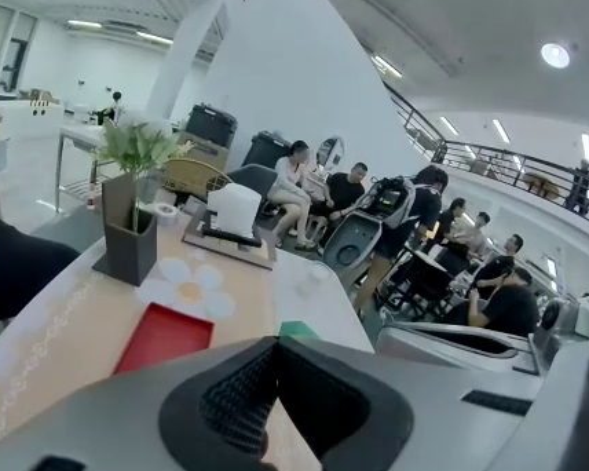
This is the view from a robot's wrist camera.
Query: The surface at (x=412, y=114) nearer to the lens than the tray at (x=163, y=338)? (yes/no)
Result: No.
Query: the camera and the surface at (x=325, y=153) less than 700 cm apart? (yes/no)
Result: Yes.
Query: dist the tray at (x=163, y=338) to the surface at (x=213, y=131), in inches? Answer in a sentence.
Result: The direct distance between the tray at (x=163, y=338) and the surface at (x=213, y=131) works out to 97.2 in.
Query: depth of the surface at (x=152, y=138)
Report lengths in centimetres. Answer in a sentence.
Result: The camera is separated from the surface at (x=152, y=138) by 28.6 cm.
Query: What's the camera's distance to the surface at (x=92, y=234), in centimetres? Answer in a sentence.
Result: Seen from the camera, the surface at (x=92, y=234) lies at a depth of 102.6 cm.
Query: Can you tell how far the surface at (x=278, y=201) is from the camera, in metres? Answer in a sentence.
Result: The surface at (x=278, y=201) sits 2.150 m from the camera.
